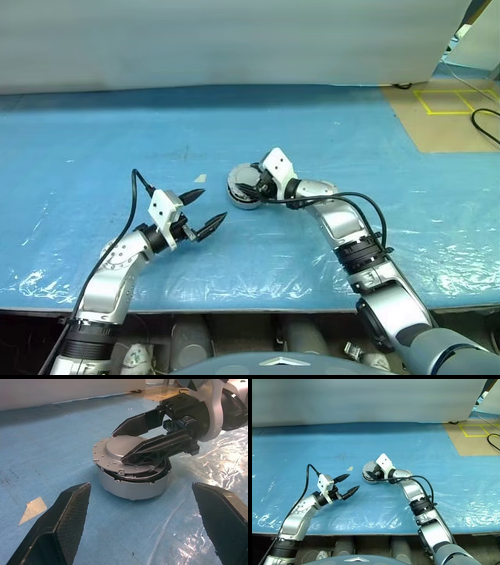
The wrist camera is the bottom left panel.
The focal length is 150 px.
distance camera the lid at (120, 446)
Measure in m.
0.186 metres

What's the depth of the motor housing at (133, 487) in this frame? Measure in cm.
16.2 centimetres

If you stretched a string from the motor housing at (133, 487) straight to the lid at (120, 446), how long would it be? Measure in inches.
2.2 inches

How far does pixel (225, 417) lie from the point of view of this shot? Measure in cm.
16.8 centimetres

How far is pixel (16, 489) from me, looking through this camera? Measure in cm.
18.8 centimetres

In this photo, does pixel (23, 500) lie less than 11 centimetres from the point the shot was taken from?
Nope

